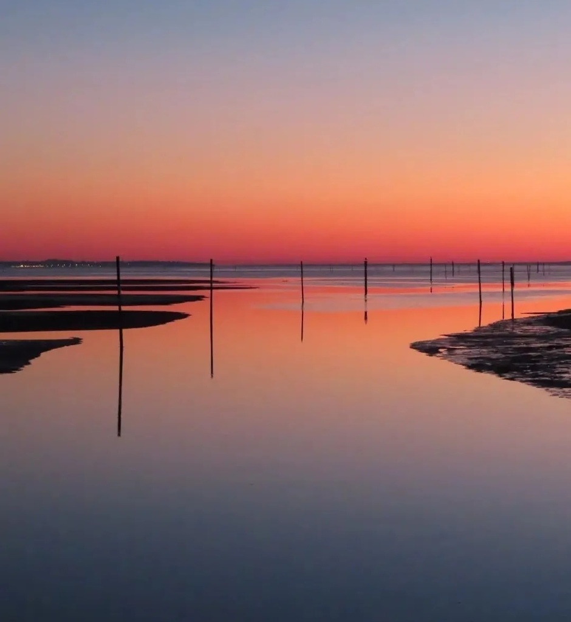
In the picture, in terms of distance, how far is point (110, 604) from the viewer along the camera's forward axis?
289 inches

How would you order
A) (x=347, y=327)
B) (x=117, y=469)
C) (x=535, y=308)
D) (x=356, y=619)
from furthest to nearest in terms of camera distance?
(x=535, y=308), (x=347, y=327), (x=117, y=469), (x=356, y=619)

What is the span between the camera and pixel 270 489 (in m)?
11.2

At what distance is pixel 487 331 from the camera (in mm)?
34969

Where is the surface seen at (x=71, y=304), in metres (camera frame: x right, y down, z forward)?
(-14.21, -0.42, 55.34)

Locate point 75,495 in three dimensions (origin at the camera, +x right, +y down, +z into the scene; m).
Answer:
(-2.77, 2.43, 10.98)

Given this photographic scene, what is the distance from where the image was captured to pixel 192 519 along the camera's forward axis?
981cm

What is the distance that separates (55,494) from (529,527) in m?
6.02

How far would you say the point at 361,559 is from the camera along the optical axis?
8.43 m

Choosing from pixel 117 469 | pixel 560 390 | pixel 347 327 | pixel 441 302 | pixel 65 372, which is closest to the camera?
pixel 117 469

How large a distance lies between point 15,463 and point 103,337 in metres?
21.5

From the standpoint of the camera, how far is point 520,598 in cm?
745

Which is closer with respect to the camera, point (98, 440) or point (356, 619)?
point (356, 619)

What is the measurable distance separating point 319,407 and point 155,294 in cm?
5699

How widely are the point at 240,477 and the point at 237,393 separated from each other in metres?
7.82

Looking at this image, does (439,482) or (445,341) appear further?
(445,341)

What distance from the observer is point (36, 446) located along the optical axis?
14.0 meters

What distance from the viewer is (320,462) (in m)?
12.8

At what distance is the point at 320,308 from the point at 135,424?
1490 inches

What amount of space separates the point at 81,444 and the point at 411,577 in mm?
7741

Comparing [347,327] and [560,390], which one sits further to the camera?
[347,327]

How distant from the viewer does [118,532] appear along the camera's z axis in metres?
9.33

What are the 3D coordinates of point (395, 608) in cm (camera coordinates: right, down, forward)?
(96, 260, 726)
